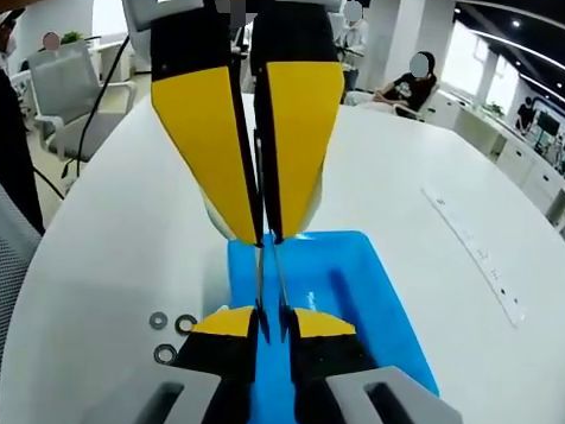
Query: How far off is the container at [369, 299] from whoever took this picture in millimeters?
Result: 196
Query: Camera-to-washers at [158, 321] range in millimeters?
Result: 175
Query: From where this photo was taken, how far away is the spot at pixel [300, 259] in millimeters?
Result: 223
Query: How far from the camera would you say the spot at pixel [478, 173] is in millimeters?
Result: 562
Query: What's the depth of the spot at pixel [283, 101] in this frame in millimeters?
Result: 59
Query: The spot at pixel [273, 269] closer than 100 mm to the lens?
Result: No.
